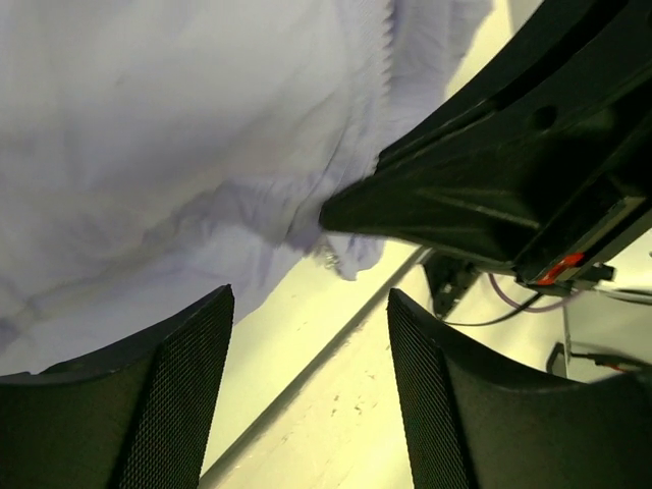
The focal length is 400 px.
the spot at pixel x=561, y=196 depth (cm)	12.5
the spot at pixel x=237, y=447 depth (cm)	28.9
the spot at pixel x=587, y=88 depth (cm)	9.7
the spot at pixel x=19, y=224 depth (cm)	17.9
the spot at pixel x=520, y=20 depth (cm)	56.1
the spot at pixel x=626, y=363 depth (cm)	92.9
